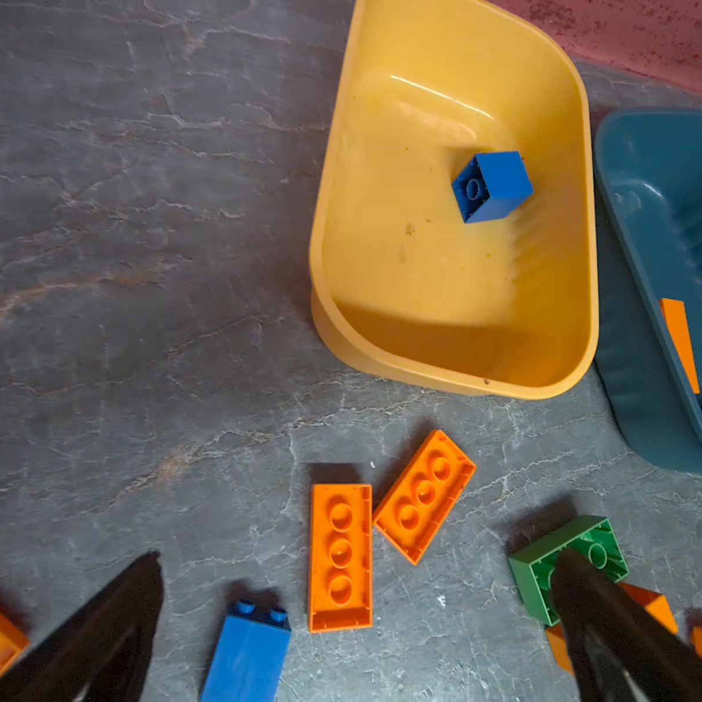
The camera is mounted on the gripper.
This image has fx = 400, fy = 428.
If the dark blue lego at 251,651 is struck on the side facing away from the long orange lego at 418,503, which way does it get knocked from the camera's view, right or left?
A: left
B: right

B

Which would be the incorrect pick if the instruction was 'take the one on the right in this view', the long orange lego at 418,503 or the dark blue lego at 251,651?
A: the long orange lego
B: the dark blue lego

B

